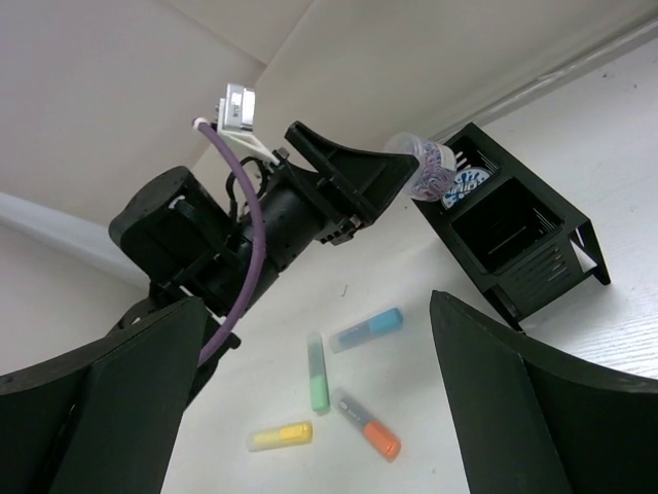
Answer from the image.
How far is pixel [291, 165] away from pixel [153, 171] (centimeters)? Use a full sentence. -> The actual distance between pixel [291, 165] and pixel [153, 171] is close to 54.1 cm.
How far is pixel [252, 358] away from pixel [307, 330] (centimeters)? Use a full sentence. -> The actual distance between pixel [252, 358] and pixel [307, 330] is close to 12.2 cm.
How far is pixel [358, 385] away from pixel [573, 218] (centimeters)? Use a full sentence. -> The actual distance between pixel [358, 385] and pixel [573, 218] is close to 33.6 cm.
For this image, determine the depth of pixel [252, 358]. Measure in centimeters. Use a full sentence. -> Looking through the camera, pixel [252, 358] is about 69.1 cm away.
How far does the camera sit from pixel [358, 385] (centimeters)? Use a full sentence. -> The estimated depth of pixel [358, 385] from the camera is 54.3 cm.
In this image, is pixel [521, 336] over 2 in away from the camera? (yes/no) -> Yes.
